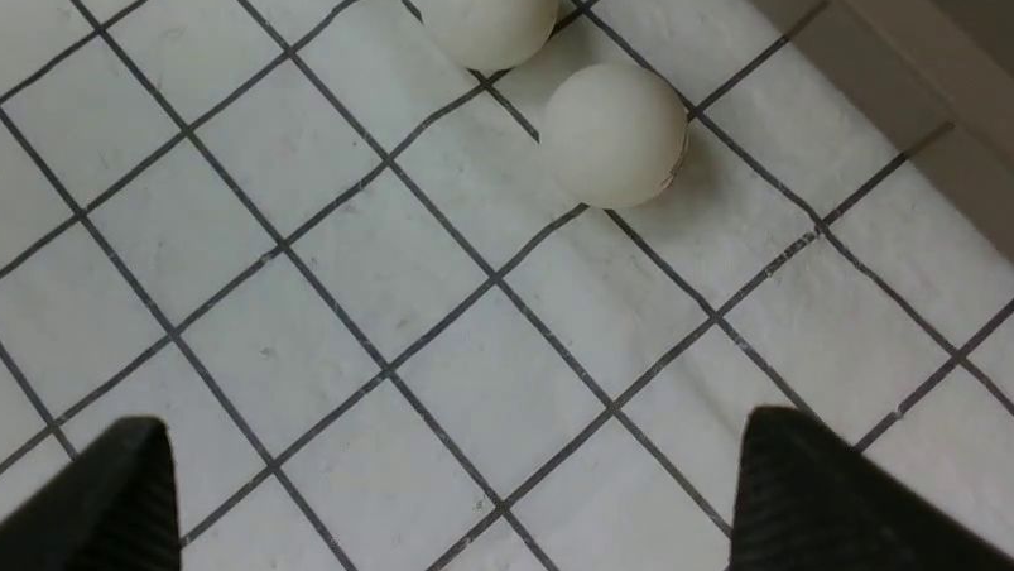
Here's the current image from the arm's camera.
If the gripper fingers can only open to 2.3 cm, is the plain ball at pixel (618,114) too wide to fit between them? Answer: yes
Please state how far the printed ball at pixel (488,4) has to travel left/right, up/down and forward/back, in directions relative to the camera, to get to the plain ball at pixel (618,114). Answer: right: 3.3 cm, down: 3.1 cm, back: 1.4 cm
